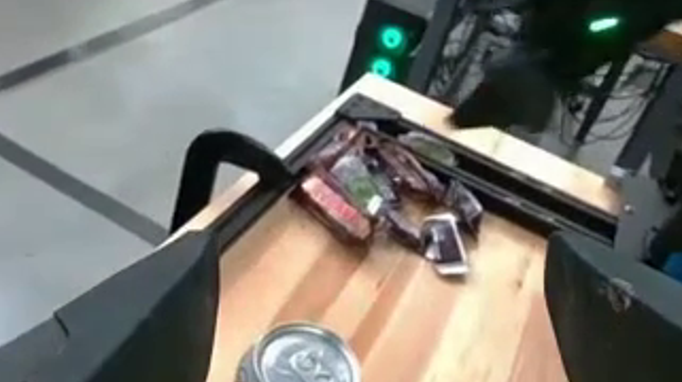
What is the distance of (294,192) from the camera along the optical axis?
65.5 cm

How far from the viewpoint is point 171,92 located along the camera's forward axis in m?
2.427

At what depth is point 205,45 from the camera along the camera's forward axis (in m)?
2.784

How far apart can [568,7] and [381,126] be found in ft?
1.195

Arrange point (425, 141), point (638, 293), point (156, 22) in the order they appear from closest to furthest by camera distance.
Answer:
point (638, 293)
point (425, 141)
point (156, 22)

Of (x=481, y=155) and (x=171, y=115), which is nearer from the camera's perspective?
(x=481, y=155)

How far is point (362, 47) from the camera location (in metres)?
2.334

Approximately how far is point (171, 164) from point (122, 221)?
1.021 feet

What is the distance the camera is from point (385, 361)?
52.7 centimetres

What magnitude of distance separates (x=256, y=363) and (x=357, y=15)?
3.292 meters

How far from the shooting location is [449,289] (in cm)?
61.1

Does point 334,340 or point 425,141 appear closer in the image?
point 334,340

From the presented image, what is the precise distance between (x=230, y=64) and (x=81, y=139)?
799 millimetres

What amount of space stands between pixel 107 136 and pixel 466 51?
4.726 feet

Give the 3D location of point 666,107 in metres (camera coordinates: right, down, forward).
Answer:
(0.775, -0.202, 1.642)

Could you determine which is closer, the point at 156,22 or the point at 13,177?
the point at 13,177

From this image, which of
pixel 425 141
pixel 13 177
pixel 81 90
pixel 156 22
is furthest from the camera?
pixel 156 22

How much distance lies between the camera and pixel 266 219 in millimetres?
620

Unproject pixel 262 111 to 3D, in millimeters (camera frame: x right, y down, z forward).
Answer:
(-286, -291, 2486)

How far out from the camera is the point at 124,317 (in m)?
0.074

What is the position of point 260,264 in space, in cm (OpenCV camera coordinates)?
(-6.7, 6.0, 57.3)

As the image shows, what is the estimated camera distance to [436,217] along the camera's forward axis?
67.4 centimetres

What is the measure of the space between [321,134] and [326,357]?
15.78 inches
